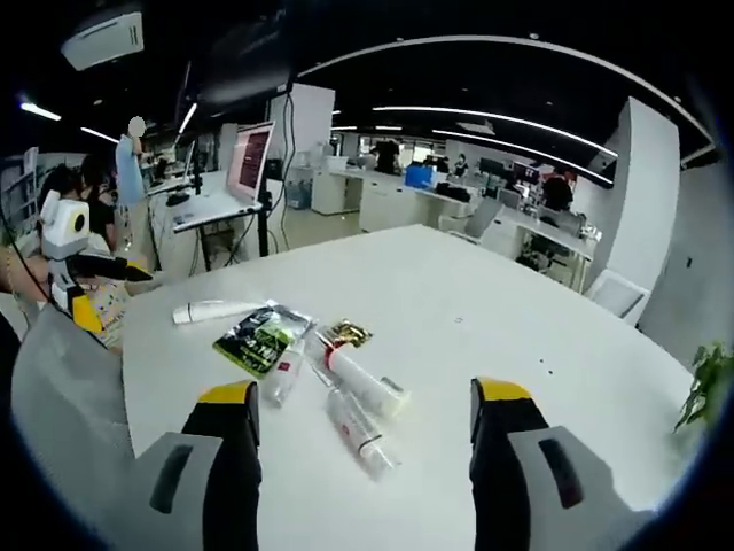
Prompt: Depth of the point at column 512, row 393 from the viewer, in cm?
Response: Roughly 7.9 cm.

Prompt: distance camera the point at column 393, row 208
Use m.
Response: Somewhere near 2.756 m.

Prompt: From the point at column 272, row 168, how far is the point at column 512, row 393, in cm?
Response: It comes to 463.8 cm.

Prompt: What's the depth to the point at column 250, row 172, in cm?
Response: The depth is 61.7 cm.

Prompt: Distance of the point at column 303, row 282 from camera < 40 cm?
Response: no

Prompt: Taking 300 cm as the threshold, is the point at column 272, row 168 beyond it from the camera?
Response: yes

